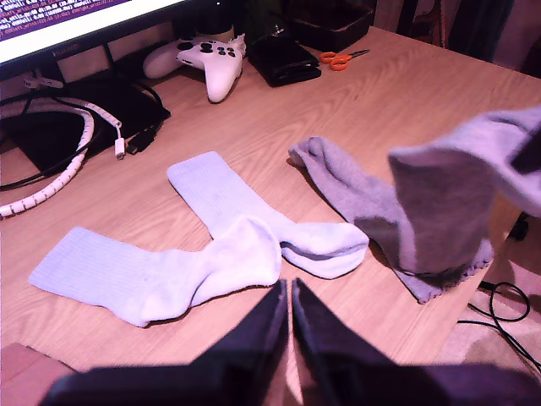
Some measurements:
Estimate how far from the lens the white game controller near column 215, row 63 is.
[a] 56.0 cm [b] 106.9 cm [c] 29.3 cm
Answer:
[a]
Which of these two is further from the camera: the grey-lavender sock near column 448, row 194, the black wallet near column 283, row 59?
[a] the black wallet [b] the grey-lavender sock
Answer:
[a]
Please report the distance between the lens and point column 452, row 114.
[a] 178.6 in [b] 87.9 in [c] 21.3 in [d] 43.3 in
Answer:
[c]
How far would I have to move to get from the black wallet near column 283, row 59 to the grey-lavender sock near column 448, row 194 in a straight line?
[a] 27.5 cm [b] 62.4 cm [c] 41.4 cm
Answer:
[c]
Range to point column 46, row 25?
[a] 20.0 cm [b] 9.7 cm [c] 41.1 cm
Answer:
[c]
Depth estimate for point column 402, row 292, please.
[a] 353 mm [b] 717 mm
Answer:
[a]
